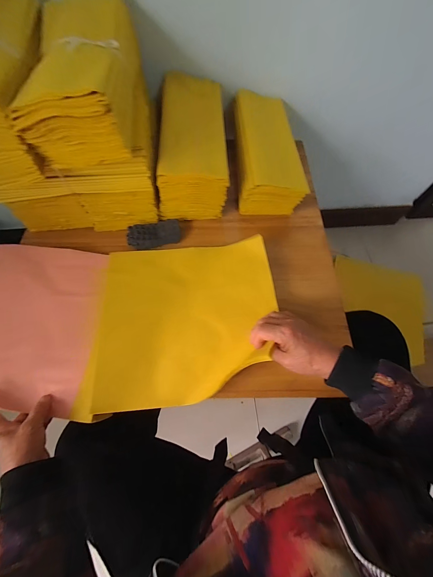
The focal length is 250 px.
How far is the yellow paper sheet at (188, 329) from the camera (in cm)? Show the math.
Endpoints: (88, 360), (270, 360)
Real span ~ 32.4 cm
Span in the image = 270 - 88 = 182 px
Depth = focal length * real span / span in the image = 250 * 32.4 / 182 = 44.5 cm
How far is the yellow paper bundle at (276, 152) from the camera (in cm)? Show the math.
Endpoints: (269, 96), (275, 215)
Real span ~ 29.0 cm
Span in the image = sqrt((275 - 269)**2 + (215 - 96)**2) = 119 px
Depth = focal length * real span / span in the image = 250 * 29.0 / 119 = 60.9 cm
